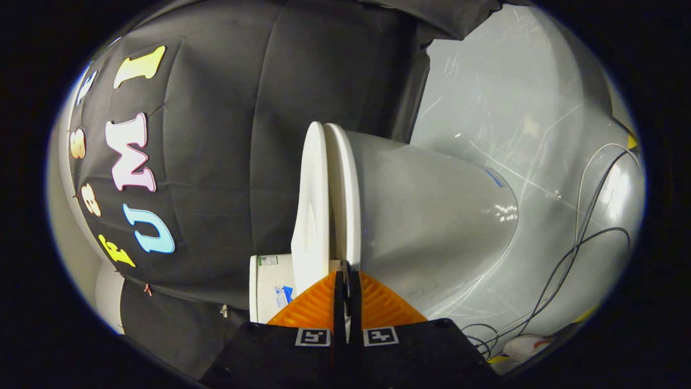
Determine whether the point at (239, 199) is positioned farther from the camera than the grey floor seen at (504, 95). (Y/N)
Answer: Y
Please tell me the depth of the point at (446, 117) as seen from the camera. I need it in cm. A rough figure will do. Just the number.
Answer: 53
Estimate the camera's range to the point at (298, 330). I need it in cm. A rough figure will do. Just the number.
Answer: 7
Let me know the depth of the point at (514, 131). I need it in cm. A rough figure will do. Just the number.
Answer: 32
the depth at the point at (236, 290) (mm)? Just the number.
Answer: 951
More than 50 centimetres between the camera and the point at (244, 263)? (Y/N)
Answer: Y
